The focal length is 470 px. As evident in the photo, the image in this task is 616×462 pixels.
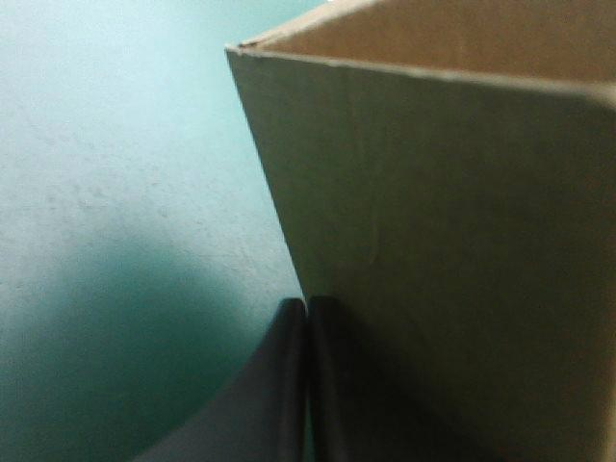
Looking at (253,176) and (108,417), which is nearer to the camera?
(108,417)

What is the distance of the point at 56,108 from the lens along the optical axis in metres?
0.362

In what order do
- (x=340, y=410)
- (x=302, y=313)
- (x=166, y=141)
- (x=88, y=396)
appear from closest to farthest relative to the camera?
(x=340, y=410) < (x=302, y=313) < (x=88, y=396) < (x=166, y=141)

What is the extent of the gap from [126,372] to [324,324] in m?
0.252

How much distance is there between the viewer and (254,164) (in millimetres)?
496

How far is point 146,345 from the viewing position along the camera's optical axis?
1.063 feet

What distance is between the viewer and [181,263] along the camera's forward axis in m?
0.374

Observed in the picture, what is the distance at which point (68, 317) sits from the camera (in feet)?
0.978

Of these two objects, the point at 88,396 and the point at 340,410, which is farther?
the point at 88,396

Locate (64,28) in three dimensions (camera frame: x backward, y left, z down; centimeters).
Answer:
(-40.5, 20.2, -15.1)

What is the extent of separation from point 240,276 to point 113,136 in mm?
155

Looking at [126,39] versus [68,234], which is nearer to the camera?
[68,234]

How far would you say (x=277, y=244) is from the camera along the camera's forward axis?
0.462 m

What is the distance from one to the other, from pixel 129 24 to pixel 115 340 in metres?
0.308

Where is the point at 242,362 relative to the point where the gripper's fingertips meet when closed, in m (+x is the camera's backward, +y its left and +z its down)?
(-0.251, 0.050, 0.089)

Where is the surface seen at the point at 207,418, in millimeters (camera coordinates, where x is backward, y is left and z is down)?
(-69, 14, 30)

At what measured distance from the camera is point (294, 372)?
0.276ft

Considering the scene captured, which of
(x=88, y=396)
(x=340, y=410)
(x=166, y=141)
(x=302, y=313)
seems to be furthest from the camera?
(x=166, y=141)

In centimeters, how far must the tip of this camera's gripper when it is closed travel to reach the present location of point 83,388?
22.5

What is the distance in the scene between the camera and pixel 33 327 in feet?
0.924

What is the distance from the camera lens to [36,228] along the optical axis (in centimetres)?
30.9

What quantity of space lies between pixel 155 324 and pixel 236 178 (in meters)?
0.176

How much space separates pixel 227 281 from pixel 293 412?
33.3 cm

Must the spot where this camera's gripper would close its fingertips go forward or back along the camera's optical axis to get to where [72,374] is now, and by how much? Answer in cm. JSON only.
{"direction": "forward", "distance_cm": 16.4}

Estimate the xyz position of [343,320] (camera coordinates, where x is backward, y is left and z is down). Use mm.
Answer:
(-104, -9, 25)

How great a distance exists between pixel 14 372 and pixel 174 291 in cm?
11.6

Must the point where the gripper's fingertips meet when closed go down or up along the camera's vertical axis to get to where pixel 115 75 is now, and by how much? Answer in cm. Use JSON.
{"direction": "up", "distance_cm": 14.7}
